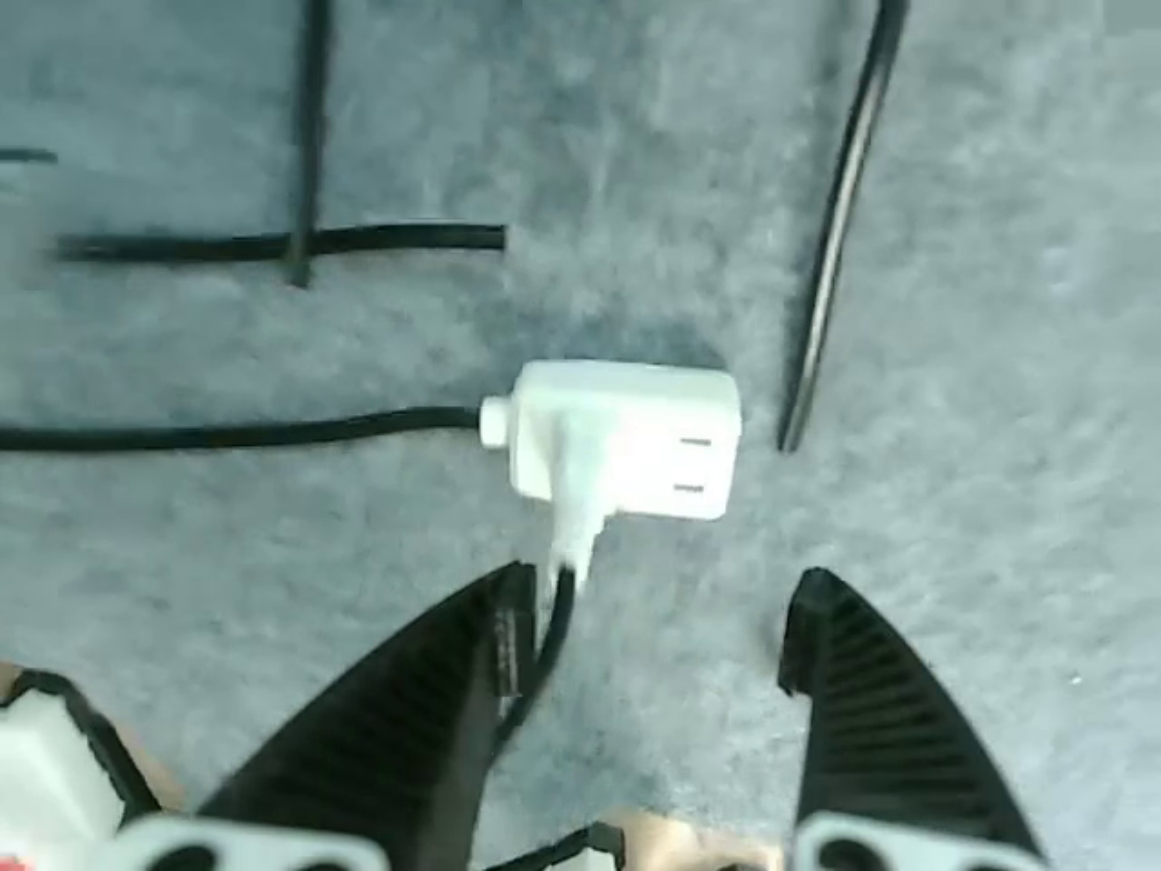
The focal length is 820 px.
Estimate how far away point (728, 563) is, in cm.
21.2
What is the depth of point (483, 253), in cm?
17.2
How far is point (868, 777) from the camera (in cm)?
8.4
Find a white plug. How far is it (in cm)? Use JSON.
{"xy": [603, 436], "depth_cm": 16.8}
